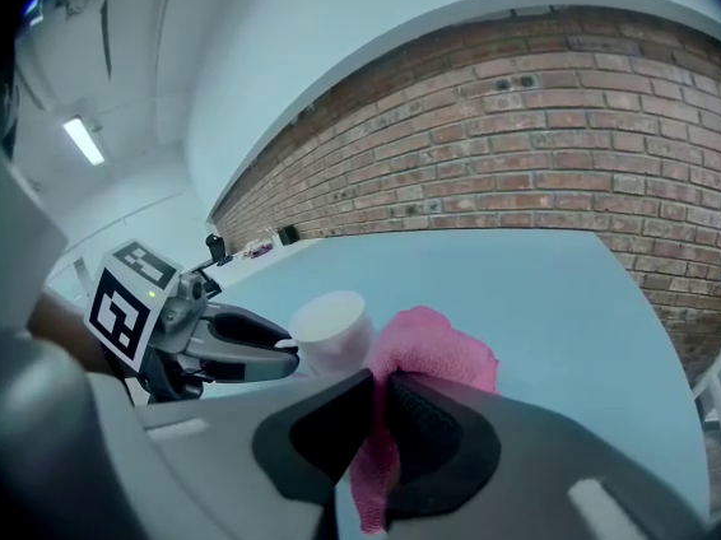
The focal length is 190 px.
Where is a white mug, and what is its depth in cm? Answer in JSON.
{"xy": [333, 331], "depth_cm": 16.0}
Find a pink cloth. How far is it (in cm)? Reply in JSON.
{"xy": [421, 340], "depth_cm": 10.3}
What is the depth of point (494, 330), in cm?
22.7
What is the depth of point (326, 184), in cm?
87.6
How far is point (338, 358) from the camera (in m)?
0.16
